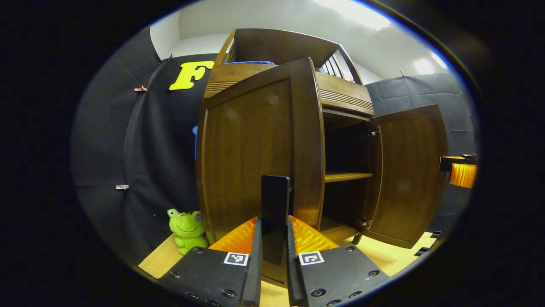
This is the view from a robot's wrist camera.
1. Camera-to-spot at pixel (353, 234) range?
39.0 cm
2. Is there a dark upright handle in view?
yep
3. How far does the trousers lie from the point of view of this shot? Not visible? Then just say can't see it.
can't see it
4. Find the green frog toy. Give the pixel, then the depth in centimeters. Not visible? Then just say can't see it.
(186, 230), 34.8 cm
